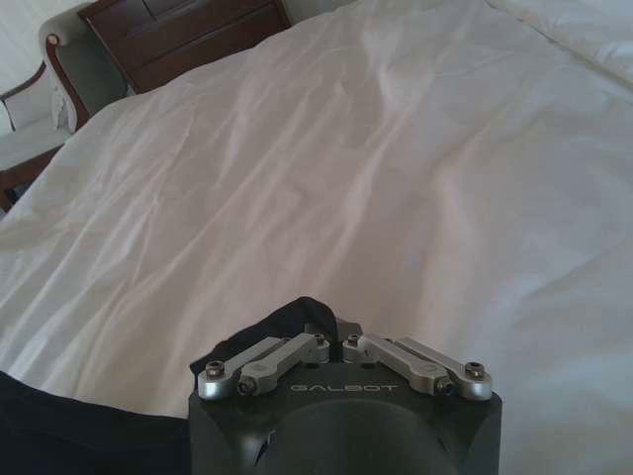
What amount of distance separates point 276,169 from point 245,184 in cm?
4.8

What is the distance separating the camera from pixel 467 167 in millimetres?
389

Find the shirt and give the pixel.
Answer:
(287, 316)

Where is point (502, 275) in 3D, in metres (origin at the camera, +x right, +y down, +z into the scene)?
(0.147, 0.027, 0.296)

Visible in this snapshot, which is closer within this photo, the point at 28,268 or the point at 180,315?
the point at 180,315

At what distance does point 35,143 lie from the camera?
99.87 inches

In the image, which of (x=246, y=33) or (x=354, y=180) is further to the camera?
(x=246, y=33)

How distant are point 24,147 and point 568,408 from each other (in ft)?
10.496

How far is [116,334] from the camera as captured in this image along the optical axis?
0.407 metres

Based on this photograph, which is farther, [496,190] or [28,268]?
[28,268]

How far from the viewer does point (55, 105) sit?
250.1cm

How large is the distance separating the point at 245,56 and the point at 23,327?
85.3 cm

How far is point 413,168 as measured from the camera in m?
0.419

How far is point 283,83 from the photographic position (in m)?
0.764

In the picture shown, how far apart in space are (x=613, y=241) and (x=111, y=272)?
535 millimetres

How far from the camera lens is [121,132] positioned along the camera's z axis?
0.979 meters

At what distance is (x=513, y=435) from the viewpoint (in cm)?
23.0

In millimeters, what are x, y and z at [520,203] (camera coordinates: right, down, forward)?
(181, -32, 334)
